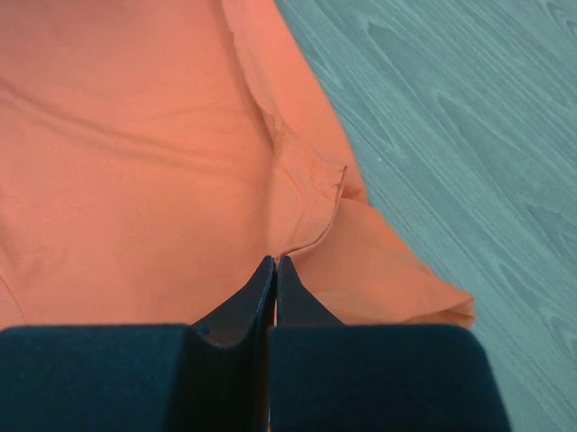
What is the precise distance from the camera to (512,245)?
314 mm

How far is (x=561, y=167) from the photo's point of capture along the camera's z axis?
33.3 centimetres

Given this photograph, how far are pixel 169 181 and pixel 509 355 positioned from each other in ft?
1.082

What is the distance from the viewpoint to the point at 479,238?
1.037 ft

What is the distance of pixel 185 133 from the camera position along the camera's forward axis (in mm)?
340

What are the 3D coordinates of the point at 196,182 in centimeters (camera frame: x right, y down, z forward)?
(-8.7, -3.4, 32.8)

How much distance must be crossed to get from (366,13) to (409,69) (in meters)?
0.081

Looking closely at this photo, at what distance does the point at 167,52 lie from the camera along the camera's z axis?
14.34 inches

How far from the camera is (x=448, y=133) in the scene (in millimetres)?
342

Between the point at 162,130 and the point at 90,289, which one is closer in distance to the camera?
the point at 90,289

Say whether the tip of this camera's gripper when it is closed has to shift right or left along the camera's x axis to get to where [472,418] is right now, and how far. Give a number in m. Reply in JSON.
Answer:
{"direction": "right", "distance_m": 0.020}

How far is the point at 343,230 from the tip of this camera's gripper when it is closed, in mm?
144

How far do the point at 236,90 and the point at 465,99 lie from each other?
228 millimetres

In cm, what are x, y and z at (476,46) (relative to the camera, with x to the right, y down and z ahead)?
(19.4, -18.0, 36.7)

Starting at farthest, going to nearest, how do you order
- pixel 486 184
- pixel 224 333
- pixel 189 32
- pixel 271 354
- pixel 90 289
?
pixel 189 32, pixel 486 184, pixel 90 289, pixel 224 333, pixel 271 354

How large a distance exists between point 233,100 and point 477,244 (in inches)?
10.42

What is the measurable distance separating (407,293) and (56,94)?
1.248ft

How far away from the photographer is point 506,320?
0.298m

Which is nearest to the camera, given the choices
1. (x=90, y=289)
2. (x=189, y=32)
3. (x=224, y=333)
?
(x=224, y=333)

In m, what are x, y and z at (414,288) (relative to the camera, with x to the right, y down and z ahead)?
(0.095, 0.053, 0.272)

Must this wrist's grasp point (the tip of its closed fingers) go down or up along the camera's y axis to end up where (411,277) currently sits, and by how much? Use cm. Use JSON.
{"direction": "down", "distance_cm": 2.6}

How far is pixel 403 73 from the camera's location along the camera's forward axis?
1.178 feet

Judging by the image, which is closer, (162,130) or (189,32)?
(162,130)

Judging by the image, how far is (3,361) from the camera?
0.032 m

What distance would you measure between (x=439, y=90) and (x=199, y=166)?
0.813ft

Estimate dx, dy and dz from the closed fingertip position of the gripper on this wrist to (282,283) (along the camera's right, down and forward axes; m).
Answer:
(0.003, 0.001, -0.038)

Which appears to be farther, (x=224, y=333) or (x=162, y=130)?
(x=162, y=130)
